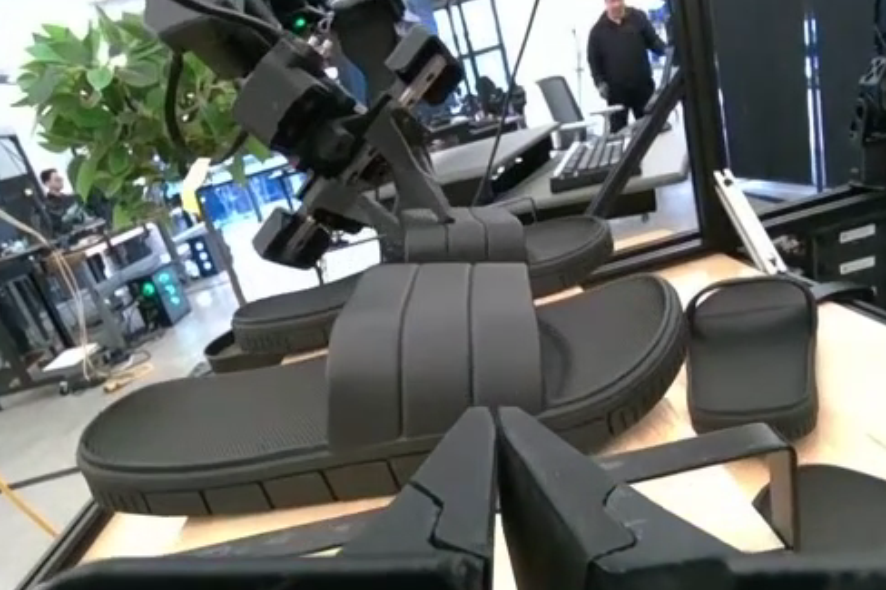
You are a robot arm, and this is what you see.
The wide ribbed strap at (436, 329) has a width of 70 mm.
